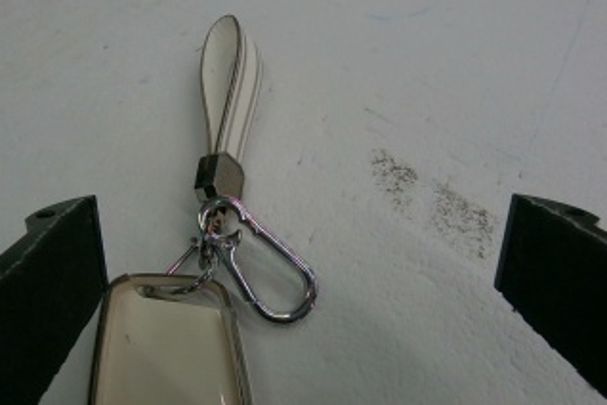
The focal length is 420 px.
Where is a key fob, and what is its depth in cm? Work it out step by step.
Location: (170, 358)
Endpoints: (96, 348), (241, 348)
Apparent span = 241 − 96 = 145 px
Actual span ≈ 3.8 cm
Distance = focal length × actual span / apparent span = 420 × 3.8 / 145 = 11.0 cm
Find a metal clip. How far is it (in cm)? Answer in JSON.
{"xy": [272, 272], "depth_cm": 13.6}
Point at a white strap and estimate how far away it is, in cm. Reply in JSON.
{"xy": [230, 81], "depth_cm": 16.3}
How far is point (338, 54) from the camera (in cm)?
20.0
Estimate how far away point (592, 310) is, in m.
0.072
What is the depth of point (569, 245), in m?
0.075
